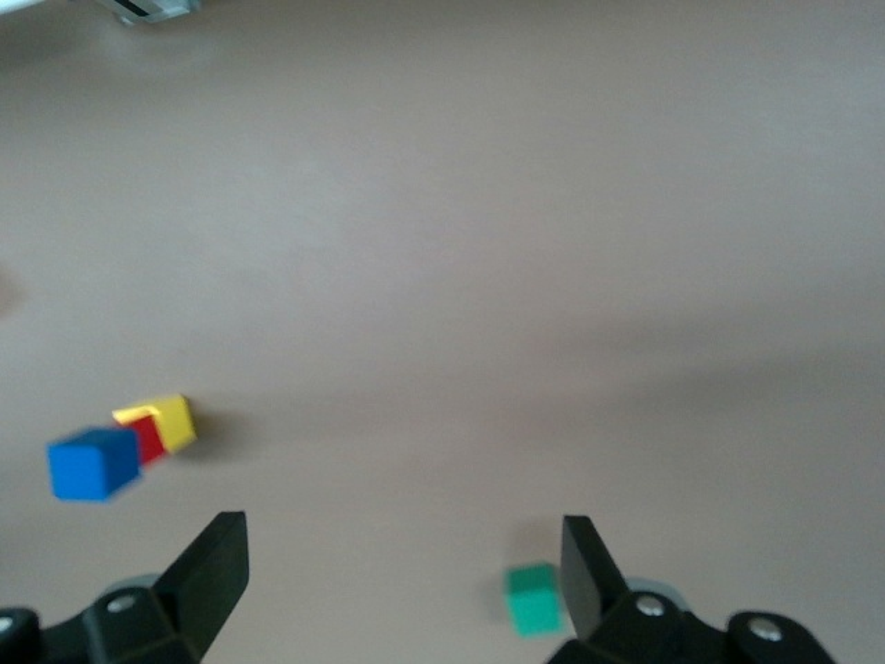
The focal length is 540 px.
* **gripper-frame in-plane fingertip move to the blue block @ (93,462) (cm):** left by 28.2 / down by 8.0
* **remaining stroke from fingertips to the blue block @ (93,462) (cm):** 27.6
